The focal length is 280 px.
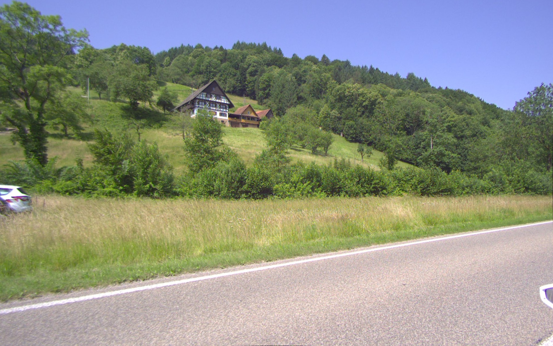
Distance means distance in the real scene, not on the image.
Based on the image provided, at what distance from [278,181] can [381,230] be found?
68.5 feet

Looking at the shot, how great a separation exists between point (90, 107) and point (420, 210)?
88641 millimetres

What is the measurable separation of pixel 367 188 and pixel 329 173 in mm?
4464

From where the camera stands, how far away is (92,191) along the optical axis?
2359cm

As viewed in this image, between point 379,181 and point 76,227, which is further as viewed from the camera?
point 379,181

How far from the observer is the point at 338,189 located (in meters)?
31.2

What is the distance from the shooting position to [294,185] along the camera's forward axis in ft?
96.1

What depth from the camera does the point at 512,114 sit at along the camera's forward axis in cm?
4959

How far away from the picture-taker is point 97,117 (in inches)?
2945

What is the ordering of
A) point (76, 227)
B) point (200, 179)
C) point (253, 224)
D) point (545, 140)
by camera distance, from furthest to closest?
point (545, 140), point (200, 179), point (253, 224), point (76, 227)

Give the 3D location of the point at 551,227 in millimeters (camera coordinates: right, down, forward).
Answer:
(9318, 1704, 9681)

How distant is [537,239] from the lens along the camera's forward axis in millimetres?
7552

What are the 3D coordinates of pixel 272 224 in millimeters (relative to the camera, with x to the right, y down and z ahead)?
(-141, 1187, 7124)

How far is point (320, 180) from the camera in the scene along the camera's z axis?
3107 centimetres

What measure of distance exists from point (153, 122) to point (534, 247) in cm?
8370

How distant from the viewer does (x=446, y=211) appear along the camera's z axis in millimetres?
10555

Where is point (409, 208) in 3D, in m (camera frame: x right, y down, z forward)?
(4.70, 1.14, 10.21)

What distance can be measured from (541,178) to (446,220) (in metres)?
40.6

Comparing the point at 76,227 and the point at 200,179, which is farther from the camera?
the point at 200,179

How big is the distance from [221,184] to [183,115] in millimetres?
33899

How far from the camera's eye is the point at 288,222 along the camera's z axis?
283 inches

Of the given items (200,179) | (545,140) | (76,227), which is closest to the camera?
(76,227)
